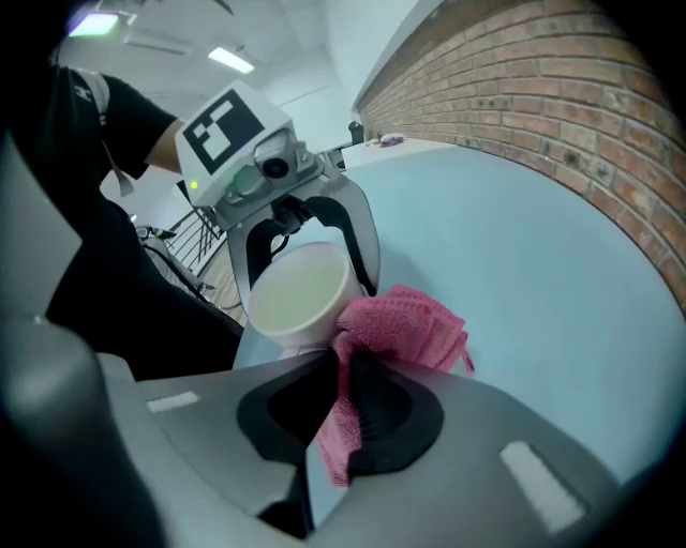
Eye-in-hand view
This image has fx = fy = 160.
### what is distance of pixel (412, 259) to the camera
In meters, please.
0.209

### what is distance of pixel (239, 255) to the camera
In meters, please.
0.118

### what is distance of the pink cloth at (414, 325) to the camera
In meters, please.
0.093

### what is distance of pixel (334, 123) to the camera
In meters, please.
2.714

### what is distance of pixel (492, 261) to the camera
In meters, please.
0.163

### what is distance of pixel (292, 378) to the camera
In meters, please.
0.060

